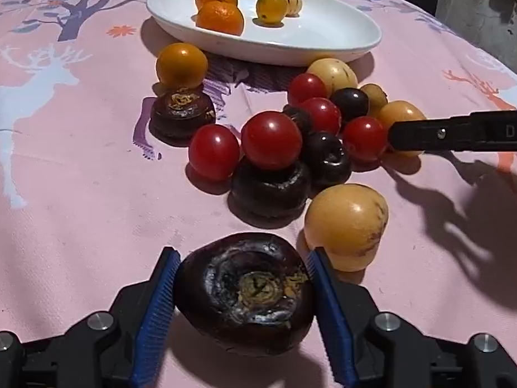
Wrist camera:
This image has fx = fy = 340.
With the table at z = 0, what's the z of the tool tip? 2.0 centimetres
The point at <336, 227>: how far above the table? 2.8 centimetres
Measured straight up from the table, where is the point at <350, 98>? 2.4 centimetres
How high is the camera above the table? 13.4 centimetres
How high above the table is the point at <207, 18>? 3.5 centimetres
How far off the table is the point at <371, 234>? 2.9 centimetres
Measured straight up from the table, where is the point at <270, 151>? 3.4 centimetres
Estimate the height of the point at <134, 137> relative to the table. 0.0 centimetres
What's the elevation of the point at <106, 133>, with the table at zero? 0.0 centimetres
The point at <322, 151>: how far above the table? 2.3 centimetres
